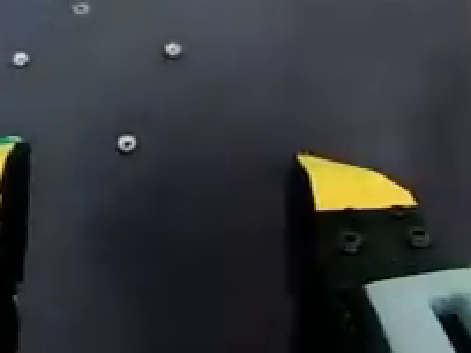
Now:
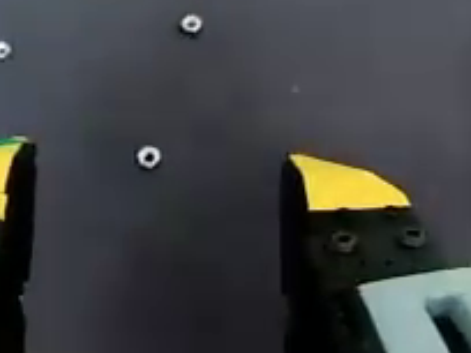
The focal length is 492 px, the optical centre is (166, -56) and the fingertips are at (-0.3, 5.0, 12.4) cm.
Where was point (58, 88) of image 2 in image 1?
[62, 96]
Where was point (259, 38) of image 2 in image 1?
[233, 65]
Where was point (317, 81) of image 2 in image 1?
[280, 104]
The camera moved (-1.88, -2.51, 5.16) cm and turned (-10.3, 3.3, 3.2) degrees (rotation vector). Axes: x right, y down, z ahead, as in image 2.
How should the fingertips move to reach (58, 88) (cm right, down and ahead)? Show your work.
Same point in image 1: (62, 96)
Lens distortion: small
Corrected for the turn = (62, 96) rotated by (10.3, -3.3, -3.2) degrees = (43, 11)
Parallax in y = 11 − 88 = -77 px
Pixels from centre = 11 − (-56) = 67 px
Depth = (focal length × move down − pixels from centre × move ahead) ÷ parallax = (492 × (-2.51) − 67 × 5.16) ÷ (-77) = (-1234.92 − 345.72) ÷ (-77) = -1580.64 ÷ (-77) = 20.5 cm
Right of the camera ≈ -4.7 cm
Down from the camera ≈ 6.3 cm
Offset = (right, down, depth) − fingertips = (-4.7, 6.3, 20.5) − (-0.3, 5.0, 12.4) = (-4.4, 1.3, 8.1) cm
Between the fingers? no
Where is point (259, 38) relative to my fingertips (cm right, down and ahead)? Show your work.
Same point in image 1: (233, 65)
Lens distortion: small
Corrected for the turn = (233, 65) rotated by (10.3, -3.3, -3.2) degrees = (207, -29)
Parallax in y = -29 − 38 = -67 px
Pixels from centre = -29 − (-56) = 27 px
Depth = (focal length × move down − pixels from centre × move ahead) ÷ parallax = (492 × (-2.51) − 27 × 5.16) ÷ (-67) = (-1234.92 − 139.32) ÷ (-67) = -1374.24 ÷ (-67) = 20.5 cm
Right of the camera ≈ 4.0 cm
Down from the camera ≈ 4.0 cm
Offset = (right, down, depth) − fingertips = (4.0, 4.0, 20.5) − (-0.3, 5.0, 12.4) = (4.3, -1.0, 8.1) cm
Between the fingers? no
